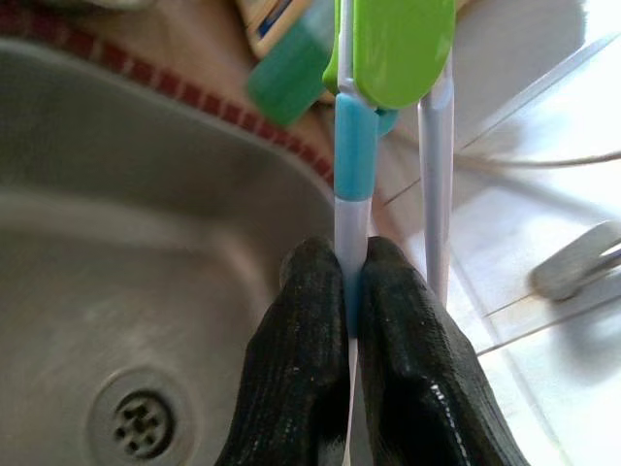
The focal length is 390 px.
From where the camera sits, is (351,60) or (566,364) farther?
(566,364)

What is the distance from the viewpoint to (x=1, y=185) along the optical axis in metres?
0.289

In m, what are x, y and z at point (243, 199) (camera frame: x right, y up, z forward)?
(-0.069, 0.029, 0.402)

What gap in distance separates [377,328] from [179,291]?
0.353 metres

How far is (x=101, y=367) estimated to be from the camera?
302 mm

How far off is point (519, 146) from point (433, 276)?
1.082 ft

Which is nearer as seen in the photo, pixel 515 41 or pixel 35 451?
pixel 35 451

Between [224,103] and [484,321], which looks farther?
[484,321]

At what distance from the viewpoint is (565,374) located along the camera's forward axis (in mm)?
321

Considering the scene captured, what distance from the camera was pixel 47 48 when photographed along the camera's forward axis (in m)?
0.227

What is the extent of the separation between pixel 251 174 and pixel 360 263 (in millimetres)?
310

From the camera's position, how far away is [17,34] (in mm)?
214

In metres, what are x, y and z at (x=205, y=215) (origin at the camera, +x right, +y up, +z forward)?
(-0.109, 0.014, 0.408)

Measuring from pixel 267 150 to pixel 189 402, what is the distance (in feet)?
0.763

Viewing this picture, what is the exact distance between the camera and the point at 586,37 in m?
0.356

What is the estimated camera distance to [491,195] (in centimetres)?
38.3

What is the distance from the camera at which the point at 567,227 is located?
337 millimetres

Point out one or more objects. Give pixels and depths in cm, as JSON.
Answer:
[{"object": "green-tipped utensil", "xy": [355, 147], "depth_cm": 7.6}]
